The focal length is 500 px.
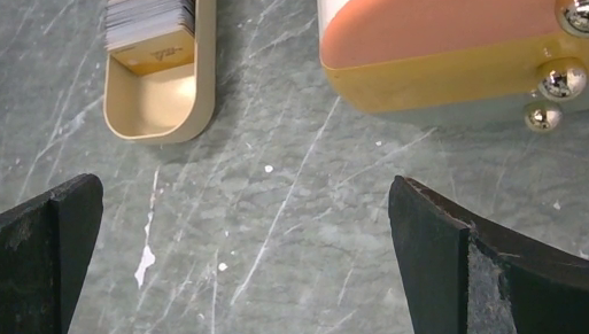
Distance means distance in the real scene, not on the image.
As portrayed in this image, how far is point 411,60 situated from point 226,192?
25.5 centimetres

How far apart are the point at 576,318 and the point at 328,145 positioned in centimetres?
36.7

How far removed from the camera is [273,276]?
16.82 inches

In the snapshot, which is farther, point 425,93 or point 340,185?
point 340,185

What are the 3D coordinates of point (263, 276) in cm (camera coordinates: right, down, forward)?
(-2.7, 9.2, 43.0)

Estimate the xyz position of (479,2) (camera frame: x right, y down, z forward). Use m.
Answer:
(0.072, -0.064, 0.194)

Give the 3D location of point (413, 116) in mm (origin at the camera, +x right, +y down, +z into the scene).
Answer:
(78, -34, 333)

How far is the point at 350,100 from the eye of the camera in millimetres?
297

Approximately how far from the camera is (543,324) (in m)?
0.072

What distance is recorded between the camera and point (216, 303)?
17.35 inches

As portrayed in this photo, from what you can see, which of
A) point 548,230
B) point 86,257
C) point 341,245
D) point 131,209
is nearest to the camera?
point 86,257

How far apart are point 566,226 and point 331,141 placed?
0.599 feet

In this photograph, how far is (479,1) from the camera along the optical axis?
193 mm

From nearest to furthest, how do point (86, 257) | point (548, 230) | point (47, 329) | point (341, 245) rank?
point (47, 329) → point (86, 257) → point (548, 230) → point (341, 245)

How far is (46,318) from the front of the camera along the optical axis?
0.370ft

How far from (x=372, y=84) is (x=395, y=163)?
0.491ft

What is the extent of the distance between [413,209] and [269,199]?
317 mm

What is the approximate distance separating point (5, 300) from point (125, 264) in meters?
0.404

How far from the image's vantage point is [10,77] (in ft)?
1.876

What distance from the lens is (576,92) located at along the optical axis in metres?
0.247

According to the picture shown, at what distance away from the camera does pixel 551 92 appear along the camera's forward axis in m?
0.252

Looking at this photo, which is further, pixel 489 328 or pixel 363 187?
pixel 363 187

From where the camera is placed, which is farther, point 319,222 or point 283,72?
point 283,72
